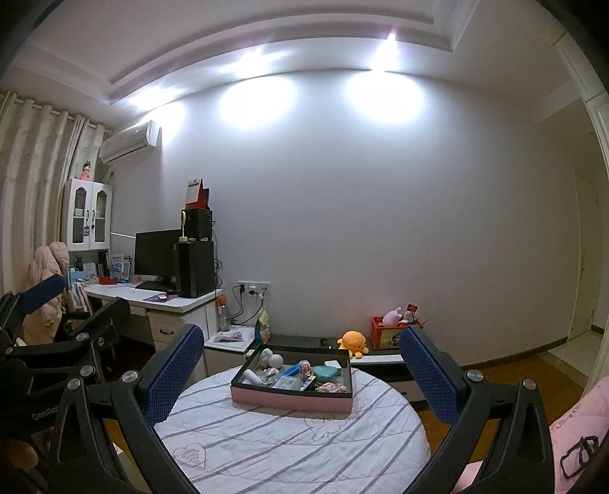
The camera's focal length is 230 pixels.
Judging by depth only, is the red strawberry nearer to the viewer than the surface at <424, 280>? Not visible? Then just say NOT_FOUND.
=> NOT_FOUND
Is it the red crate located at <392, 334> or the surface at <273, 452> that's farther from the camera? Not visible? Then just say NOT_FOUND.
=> red crate located at <392, 334>
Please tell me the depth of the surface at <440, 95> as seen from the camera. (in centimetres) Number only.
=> 139
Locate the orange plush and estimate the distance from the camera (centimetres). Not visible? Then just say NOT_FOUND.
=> <352, 342>, 133 centimeters
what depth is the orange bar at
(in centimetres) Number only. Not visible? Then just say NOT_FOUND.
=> NOT_FOUND
